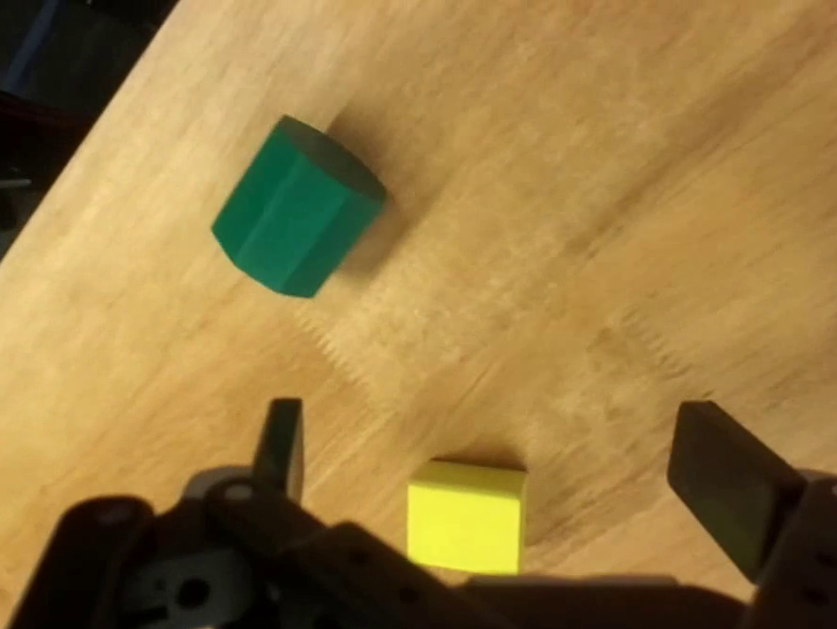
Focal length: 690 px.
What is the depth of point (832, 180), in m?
0.181
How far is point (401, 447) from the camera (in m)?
0.241
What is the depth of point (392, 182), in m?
0.217
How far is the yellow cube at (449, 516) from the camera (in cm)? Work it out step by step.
Real span: about 3.5 cm
Edges: (408, 513), (523, 522)
Apparent span = sqrt((523 - 408)^2 + (522 - 513)^2) = 115 px
Depth = focal length * real span / apparent span = 690 * 3.5 / 115 = 21.0 cm
